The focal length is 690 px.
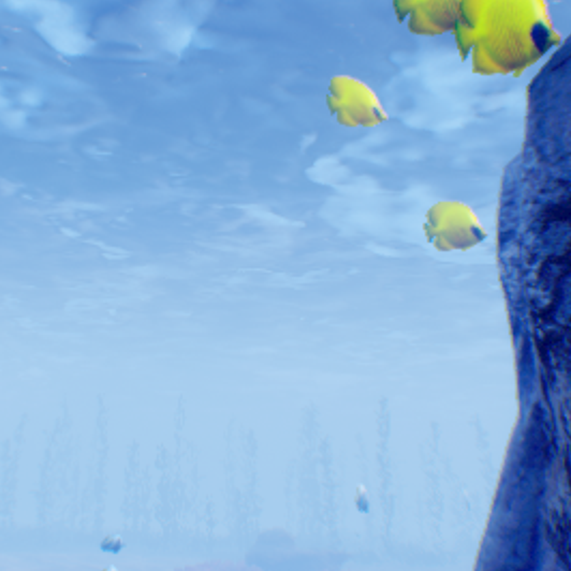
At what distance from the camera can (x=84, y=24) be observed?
1402 cm

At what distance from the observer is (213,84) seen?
16.6 m

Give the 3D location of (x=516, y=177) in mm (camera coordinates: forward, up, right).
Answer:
(6005, 909, 1842)

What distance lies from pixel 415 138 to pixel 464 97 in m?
2.23

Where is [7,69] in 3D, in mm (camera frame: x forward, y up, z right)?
(15398, 5182, -6669)

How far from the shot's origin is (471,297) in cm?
3694

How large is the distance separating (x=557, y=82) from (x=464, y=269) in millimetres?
28931

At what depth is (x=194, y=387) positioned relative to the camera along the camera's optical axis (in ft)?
233

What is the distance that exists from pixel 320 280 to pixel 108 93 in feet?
60.2

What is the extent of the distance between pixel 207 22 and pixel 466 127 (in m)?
8.34

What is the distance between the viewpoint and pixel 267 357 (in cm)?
5381

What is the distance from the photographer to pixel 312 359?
54.8 metres

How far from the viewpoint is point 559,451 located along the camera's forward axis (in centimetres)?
388

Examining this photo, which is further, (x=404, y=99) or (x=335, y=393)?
(x=335, y=393)

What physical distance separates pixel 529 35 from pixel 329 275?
94.4 ft

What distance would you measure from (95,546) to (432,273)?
2246 cm

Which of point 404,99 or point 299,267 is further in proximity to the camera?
point 299,267

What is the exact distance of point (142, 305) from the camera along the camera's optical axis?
37.7 m

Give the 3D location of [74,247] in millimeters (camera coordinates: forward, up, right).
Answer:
(27953, 1616, -9015)

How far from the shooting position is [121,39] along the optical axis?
1461 centimetres

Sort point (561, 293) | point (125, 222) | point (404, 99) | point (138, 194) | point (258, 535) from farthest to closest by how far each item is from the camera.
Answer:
1. point (258, 535)
2. point (125, 222)
3. point (138, 194)
4. point (404, 99)
5. point (561, 293)

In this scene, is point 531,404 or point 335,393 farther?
point 335,393

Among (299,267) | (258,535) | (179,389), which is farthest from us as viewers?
(179,389)
